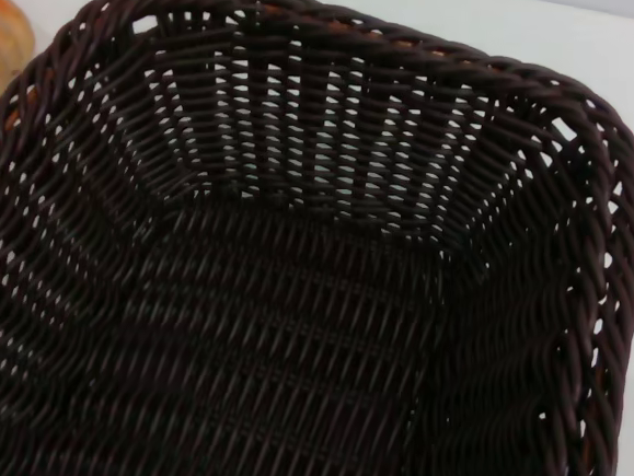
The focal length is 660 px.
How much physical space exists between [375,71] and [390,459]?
15.9 cm

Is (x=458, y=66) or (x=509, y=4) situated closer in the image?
(x=458, y=66)

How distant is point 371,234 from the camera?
335 millimetres

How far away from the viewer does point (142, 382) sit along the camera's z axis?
297 mm

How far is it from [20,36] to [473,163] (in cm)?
25.6

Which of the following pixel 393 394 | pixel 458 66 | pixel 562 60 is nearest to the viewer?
pixel 458 66

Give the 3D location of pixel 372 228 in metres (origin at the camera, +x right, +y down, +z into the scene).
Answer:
(0.028, -0.005, 0.335)

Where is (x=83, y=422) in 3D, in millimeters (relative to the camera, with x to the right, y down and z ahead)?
(-99, 79, 288)

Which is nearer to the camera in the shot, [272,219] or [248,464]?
[248,464]

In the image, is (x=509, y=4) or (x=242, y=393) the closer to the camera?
(x=242, y=393)

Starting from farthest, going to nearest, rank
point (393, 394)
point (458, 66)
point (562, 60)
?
point (562, 60) > point (393, 394) > point (458, 66)

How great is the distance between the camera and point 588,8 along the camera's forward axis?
16.08 inches

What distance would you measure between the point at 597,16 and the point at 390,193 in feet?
0.666

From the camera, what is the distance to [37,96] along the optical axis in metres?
0.242

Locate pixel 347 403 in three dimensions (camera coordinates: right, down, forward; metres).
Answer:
(0.014, 0.073, 0.292)

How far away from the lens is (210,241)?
0.335 m

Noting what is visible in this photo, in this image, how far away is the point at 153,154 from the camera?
31.0 cm

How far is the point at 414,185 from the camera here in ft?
0.993

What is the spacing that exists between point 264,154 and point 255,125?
19mm

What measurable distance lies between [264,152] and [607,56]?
0.222 meters

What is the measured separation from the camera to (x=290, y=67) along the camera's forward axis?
26.6 centimetres

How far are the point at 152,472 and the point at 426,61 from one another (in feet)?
0.648

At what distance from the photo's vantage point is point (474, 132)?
264 millimetres
